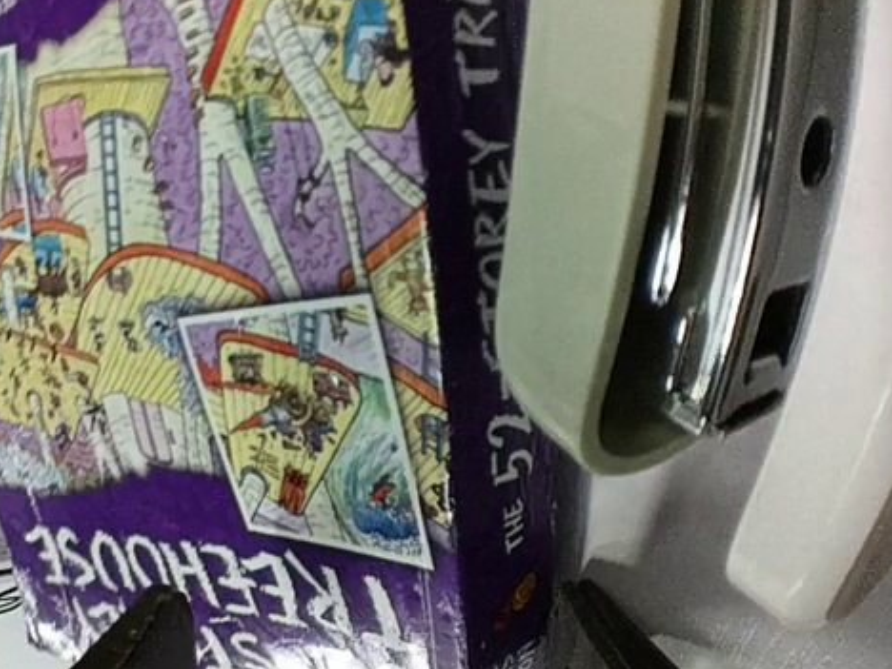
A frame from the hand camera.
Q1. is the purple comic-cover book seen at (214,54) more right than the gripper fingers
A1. no

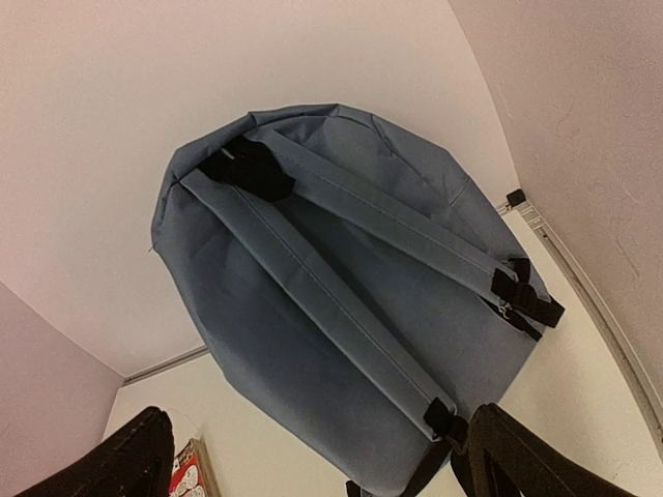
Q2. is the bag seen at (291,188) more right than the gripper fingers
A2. no

